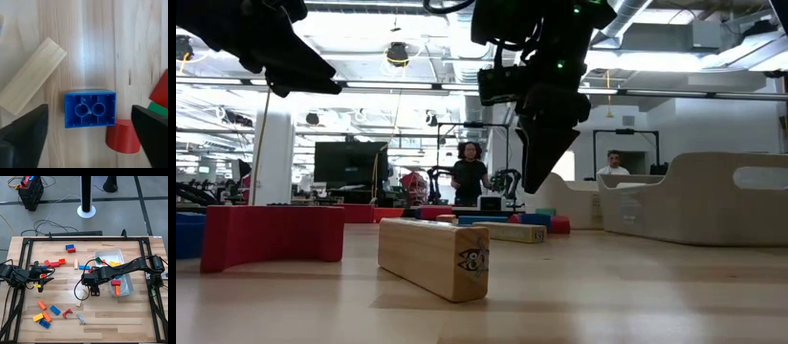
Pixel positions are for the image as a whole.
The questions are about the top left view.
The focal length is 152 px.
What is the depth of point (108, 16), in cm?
15.5
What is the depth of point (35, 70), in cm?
13.7
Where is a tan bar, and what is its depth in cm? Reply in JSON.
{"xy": [30, 76], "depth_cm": 13.7}
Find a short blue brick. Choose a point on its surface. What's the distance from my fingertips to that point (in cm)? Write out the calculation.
Where the fingertips would meet: at (91, 110), depth: about 10.9 cm
Short blue brick: at (90, 108), depth: about 14.0 cm
Ahead = object depth - fingertip depth = 14.0 - 10.9 = 3.1 cm
Right of the fingertips: about 0.2 cm
Down from the fingertips: about 0.3 cm
Total distance = sqrt(ahead^2 + right^2 + down^2) = sqrt(3.1^2 + 0.2^2 + 0.3^2) = 3.1 cm
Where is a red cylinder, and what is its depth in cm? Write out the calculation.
Position in the image: (123, 135)
Edge pixels: (123, 119), (123, 152)
Apparent size = 152 - 119 = 33 px
True size: about 3.3 cm
Distance from the camera = focal length * true size / apparent size = 152 * 3.3 / 33 = 15.2 cm
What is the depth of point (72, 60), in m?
0.15
